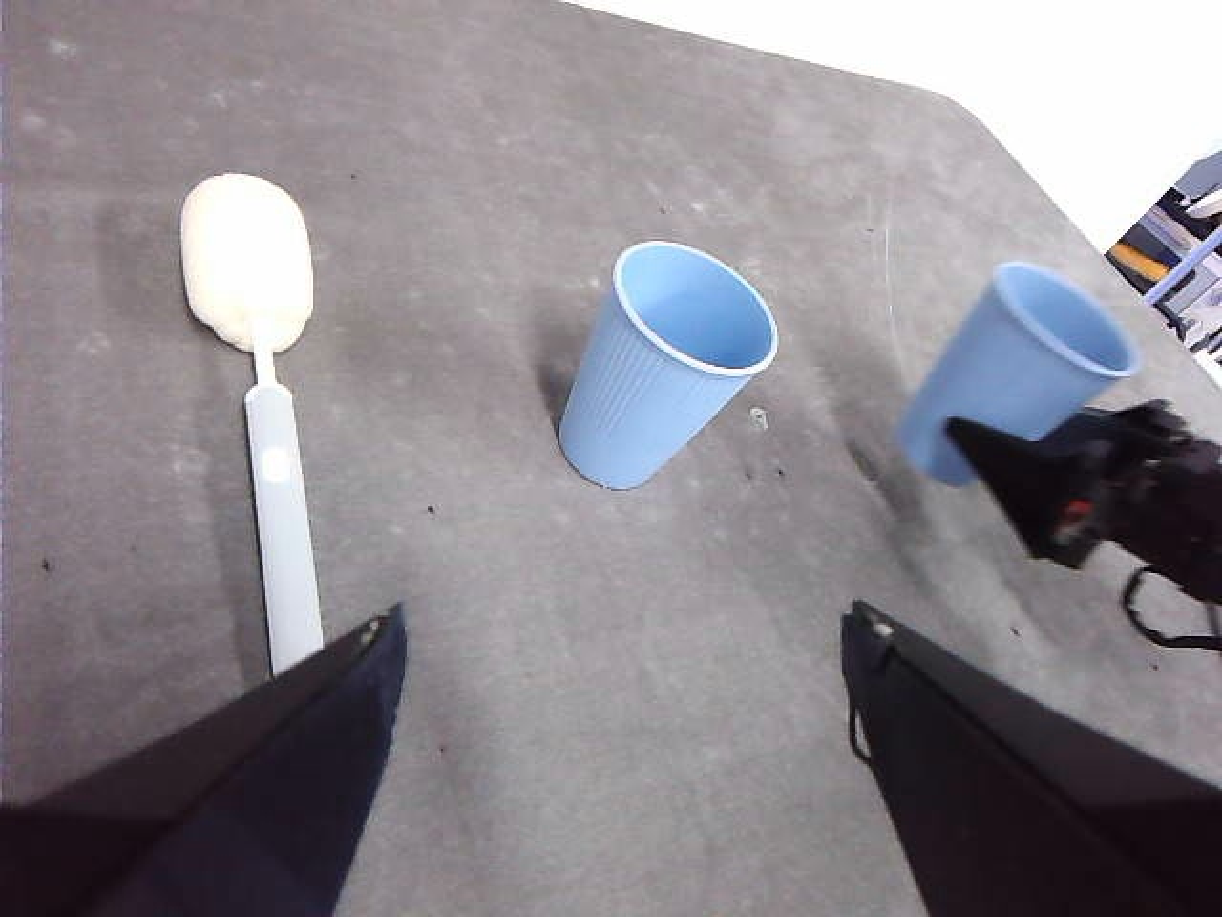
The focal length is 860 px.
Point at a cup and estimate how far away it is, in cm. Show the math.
Pixel: (634, 425)
Edges: (561, 442), (732, 272)
Span in pixels = sqrt((732 - 561)^2 + (442 - 272)^2) = 241 px
Actual span: about 12.0 cm
Depth = focal length * actual span / span in pixels = 860 * 12.0 / 241 = 42.8 cm
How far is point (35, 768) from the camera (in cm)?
27.4
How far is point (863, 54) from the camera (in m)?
0.99
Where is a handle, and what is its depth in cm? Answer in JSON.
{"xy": [291, 591], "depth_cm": 32.7}
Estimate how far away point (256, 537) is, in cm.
35.3
